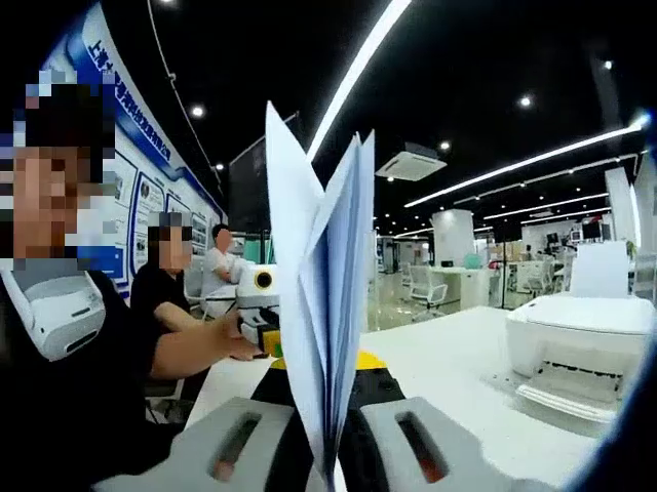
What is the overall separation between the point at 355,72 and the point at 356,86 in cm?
20.0

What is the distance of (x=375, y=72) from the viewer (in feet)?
5.42

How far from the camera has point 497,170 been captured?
2977 mm

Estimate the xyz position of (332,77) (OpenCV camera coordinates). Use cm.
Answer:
(4.8, -187.1, 180.2)

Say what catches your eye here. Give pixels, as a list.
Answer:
- blue-bordered white wall display board [123,195]

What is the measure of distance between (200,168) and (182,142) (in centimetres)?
99.2

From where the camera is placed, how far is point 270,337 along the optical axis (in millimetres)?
225

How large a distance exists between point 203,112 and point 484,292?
4677 millimetres

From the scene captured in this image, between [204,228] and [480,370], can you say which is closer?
[480,370]

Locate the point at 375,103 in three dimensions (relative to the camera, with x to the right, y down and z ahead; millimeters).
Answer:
(586, -1805, 2176)

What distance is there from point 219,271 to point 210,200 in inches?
129.07

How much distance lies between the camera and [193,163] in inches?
116.05

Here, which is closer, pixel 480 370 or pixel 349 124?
pixel 480 370

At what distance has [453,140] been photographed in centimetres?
270.4

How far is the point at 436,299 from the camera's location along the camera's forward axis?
2.94 m

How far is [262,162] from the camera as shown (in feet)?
2.95

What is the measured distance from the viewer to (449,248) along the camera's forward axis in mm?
5134

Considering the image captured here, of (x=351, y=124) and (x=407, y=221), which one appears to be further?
(x=407, y=221)
